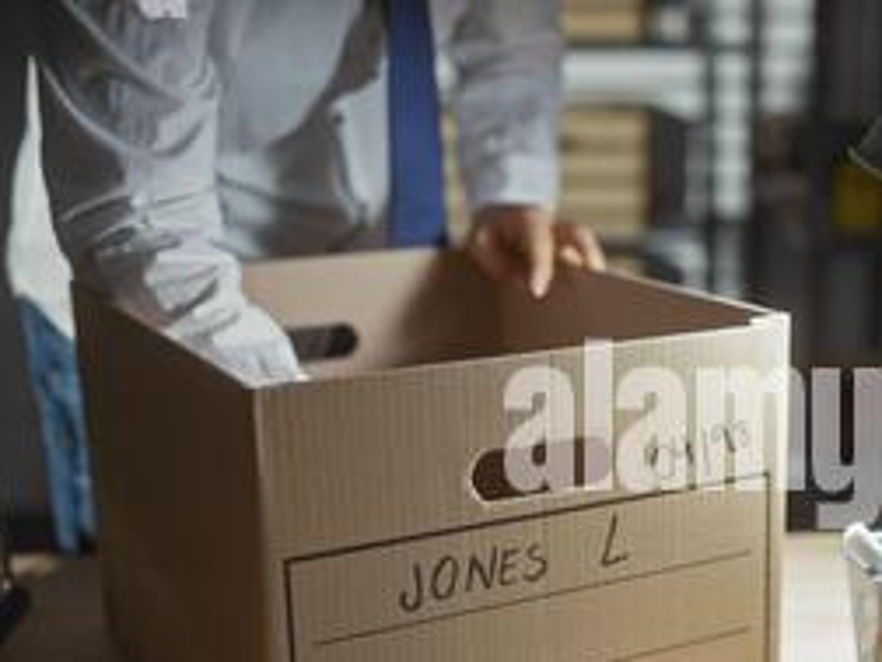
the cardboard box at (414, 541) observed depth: 123cm
